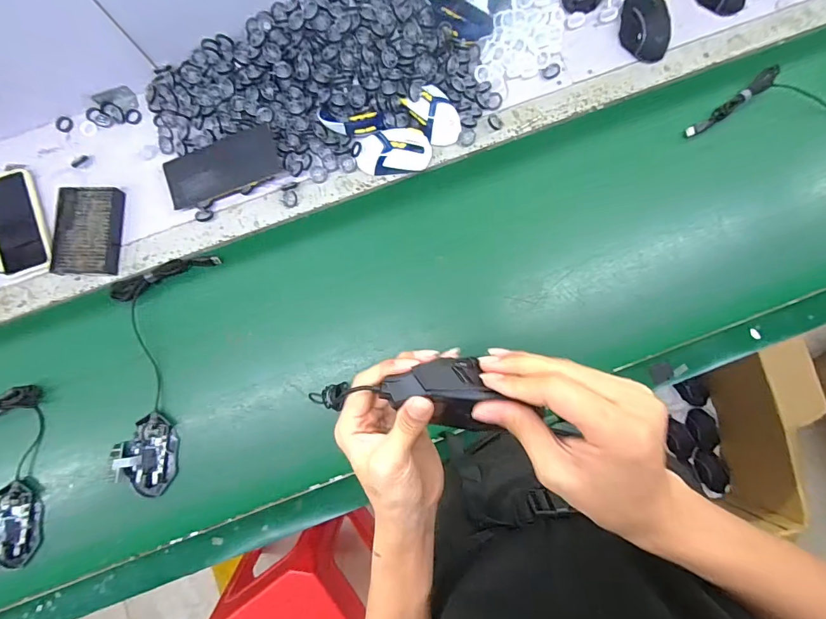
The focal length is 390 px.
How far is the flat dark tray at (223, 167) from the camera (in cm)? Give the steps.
Edge pixels: (169, 189), (276, 147)
Real size ≈ 18.1 cm
Apparent size = sqrt((276 - 169)^2 + (189 - 147)^2) = 115 px
Depth = focal length * real size / apparent size = 390 * 18.1 / 115 = 61.4 cm
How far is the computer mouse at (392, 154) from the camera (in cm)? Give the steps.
Edge pixels: (352, 155), (432, 146)
Real size ≈ 12.6 cm
Apparent size = sqrt((432 - 352)^2 + (155 - 146)^2) = 81 px
Depth = focal length * real size / apparent size = 390 * 12.6 / 81 = 60.7 cm
